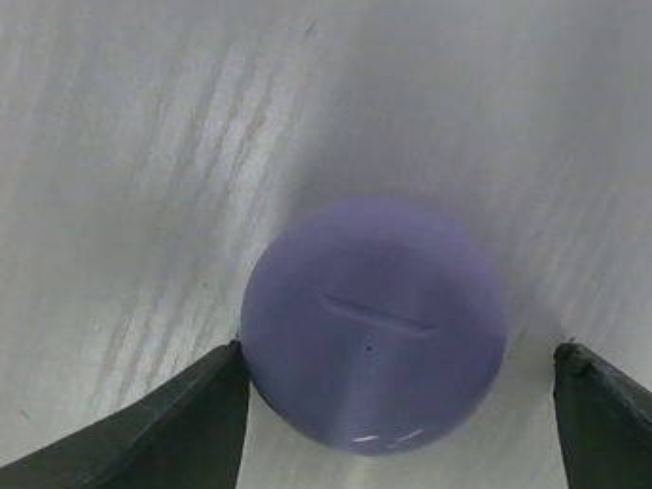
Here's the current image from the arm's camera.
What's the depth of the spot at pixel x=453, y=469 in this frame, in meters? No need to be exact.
I'd estimate 0.15m.

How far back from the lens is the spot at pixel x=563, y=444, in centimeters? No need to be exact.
Approximately 13cm.

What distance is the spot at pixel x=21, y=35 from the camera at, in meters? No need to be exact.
It's 0.15m away.

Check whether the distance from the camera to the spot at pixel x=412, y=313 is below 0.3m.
Yes

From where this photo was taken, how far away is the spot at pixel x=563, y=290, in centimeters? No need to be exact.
Approximately 14cm.

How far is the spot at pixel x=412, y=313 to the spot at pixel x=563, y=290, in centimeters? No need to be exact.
4cm

